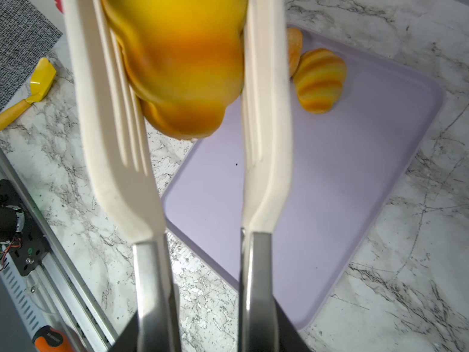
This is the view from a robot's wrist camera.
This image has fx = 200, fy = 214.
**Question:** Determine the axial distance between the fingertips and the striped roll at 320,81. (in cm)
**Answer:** approximately 24.1 cm

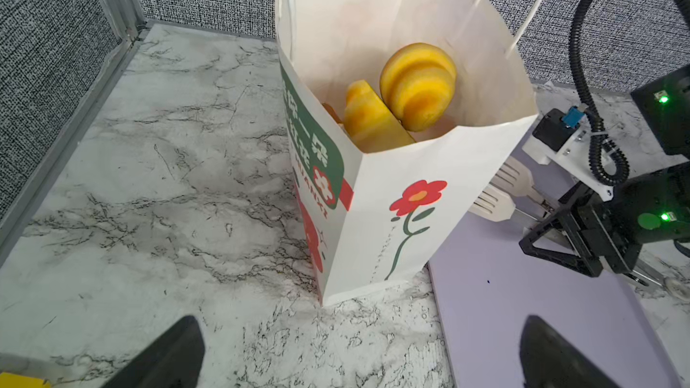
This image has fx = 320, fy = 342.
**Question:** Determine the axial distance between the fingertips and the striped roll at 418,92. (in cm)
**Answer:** approximately 17.2 cm

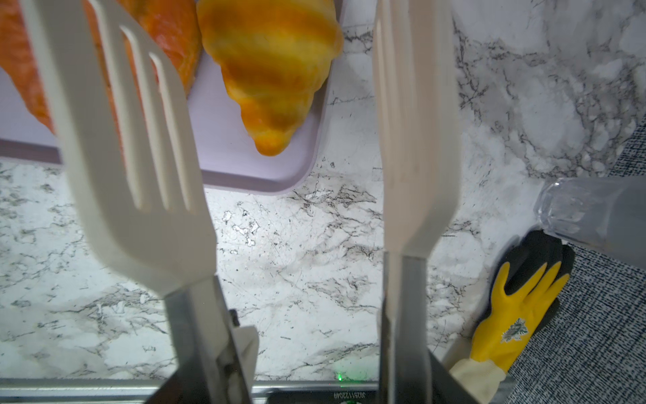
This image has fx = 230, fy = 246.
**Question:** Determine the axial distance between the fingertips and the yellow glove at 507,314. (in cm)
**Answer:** approximately 11.9 cm

